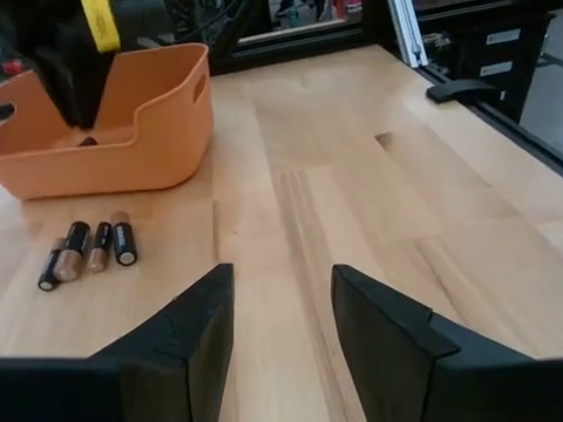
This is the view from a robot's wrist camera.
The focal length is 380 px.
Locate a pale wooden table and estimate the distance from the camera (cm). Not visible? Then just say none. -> 370,176, 28.5 centimetres
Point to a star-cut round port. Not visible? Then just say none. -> none
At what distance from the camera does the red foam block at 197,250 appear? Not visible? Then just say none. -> none
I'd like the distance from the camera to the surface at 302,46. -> about 50.8 centimetres
